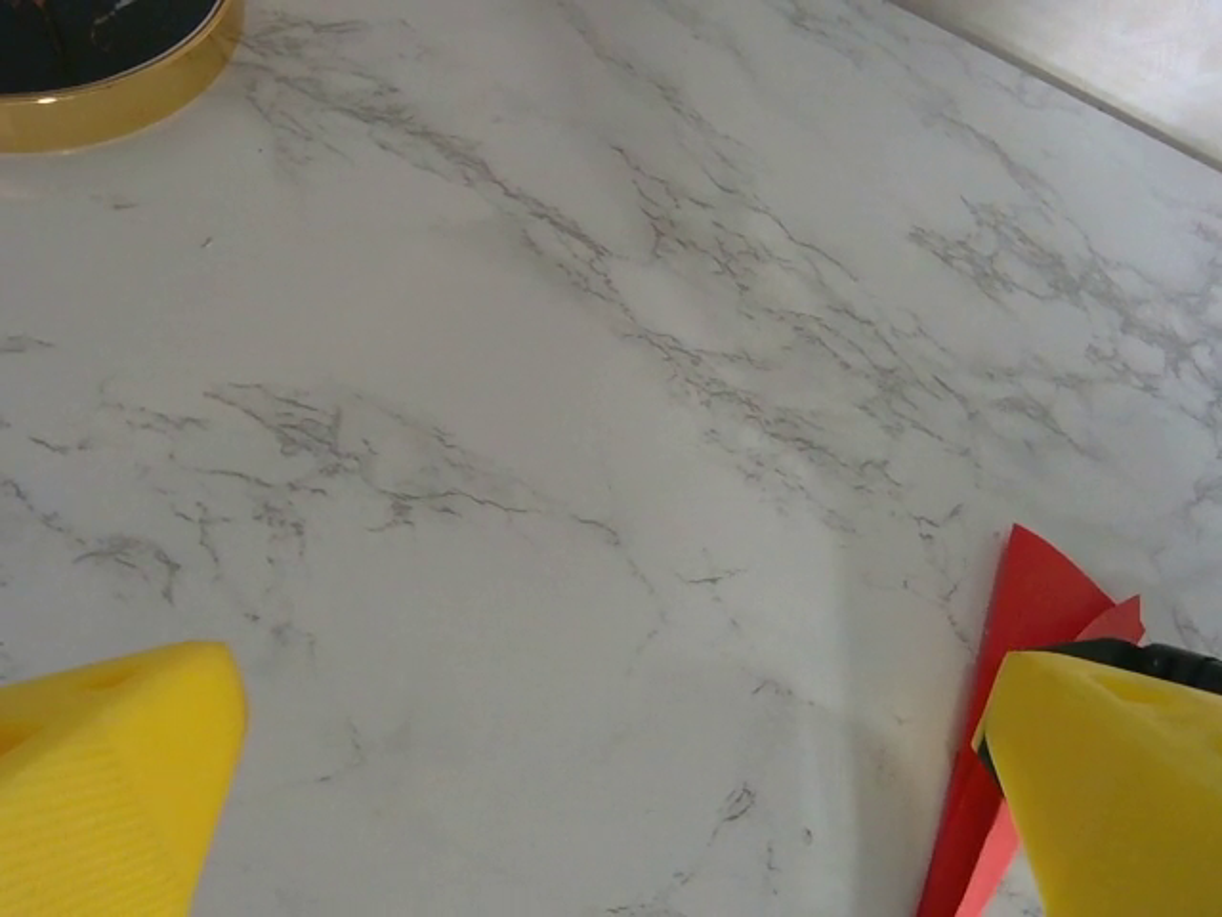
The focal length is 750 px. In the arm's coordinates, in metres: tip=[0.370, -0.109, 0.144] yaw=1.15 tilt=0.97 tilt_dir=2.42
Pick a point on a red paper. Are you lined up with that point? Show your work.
Red paper: pixel (1045, 602)
Going straight down, the gripper lands at: (431, 726)
Gap right in the picture ≈ 0.244 m
Gap up in the picture ≈ 0.054 m
Picture right, in the arm's axes = (cos(yaw), sin(yaw)) = (cos(1.15), sin(1.15)) = (0.408, 0.913)
Picture up, in the arm's axes = (-sin(yaw), cos(yaw)) = (-0.913, 0.408)
Move = gap right × picture right + gap up × picture up = 0.244 × (0.408, 0.913) + 0.054 × (-0.913, 0.408) = (0.050, 0.245) m
Goal = tip + move = (0.370, -0.109) + (0.050, 0.245) = (0.420, 0.136) m
Distance to move = √(0.050² + 0.245²) = 0.250 m
Lined up (within 0.02 m)? 0.250 ≥ 0.02, so no
